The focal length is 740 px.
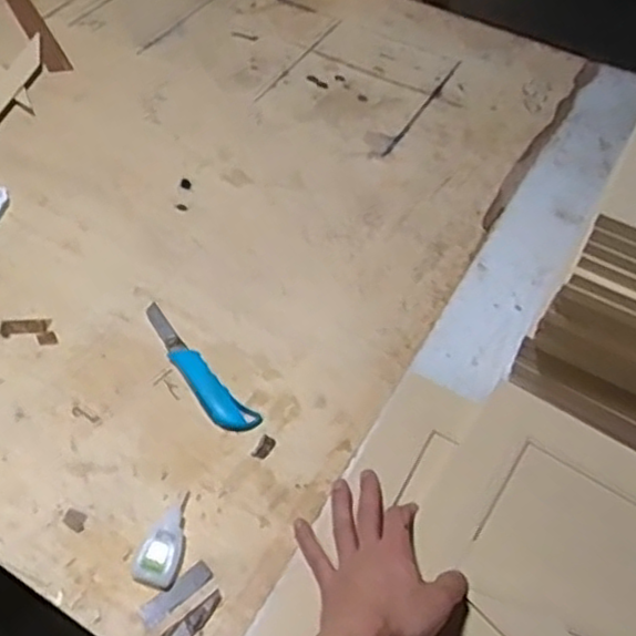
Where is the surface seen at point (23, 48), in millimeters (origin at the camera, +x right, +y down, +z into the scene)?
(-497, -456, 1207)

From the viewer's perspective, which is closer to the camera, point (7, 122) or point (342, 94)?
point (7, 122)

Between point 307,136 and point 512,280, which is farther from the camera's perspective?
point 307,136

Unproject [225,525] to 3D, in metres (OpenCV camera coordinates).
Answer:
(-0.094, 0.209, 0.754)

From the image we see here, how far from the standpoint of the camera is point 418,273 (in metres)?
0.981

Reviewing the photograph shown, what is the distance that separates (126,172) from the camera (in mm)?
1077

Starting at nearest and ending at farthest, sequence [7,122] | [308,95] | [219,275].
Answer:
1. [219,275]
2. [7,122]
3. [308,95]

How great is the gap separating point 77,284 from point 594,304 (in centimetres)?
60.5

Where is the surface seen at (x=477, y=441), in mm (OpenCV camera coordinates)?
(153, 119, 739)

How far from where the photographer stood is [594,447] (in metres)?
0.716

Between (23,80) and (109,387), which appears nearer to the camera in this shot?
(109,387)

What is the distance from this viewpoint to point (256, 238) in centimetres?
99.8

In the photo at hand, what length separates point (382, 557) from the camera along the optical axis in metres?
0.585

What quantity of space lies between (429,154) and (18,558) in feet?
2.589

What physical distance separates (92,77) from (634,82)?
2.909 ft

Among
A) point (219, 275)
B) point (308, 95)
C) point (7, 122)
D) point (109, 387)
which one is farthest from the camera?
point (308, 95)

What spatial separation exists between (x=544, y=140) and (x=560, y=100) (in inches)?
4.81

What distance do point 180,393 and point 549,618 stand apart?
0.435 metres

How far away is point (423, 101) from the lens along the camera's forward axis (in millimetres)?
1219

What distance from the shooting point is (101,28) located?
4.160 feet

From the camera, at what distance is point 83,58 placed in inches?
47.38

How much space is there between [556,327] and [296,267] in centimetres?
36.4

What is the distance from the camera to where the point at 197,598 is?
704 millimetres
